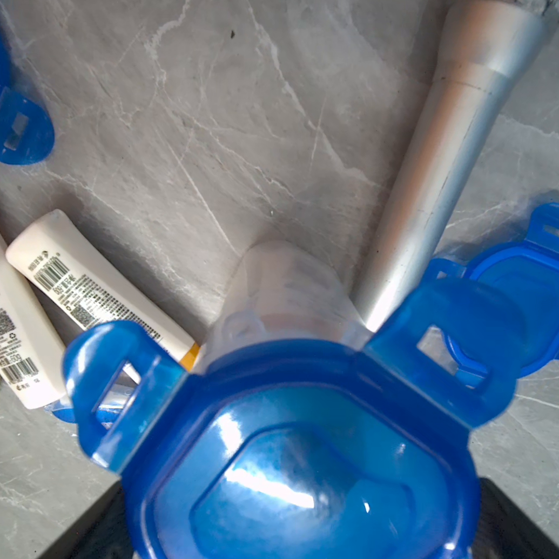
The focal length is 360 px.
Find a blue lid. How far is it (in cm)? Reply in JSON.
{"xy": [293, 463], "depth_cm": 8.0}
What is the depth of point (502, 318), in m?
0.078
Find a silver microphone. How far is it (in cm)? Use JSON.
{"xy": [502, 17], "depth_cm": 15.0}
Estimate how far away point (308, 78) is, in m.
0.193
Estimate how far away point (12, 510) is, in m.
0.269
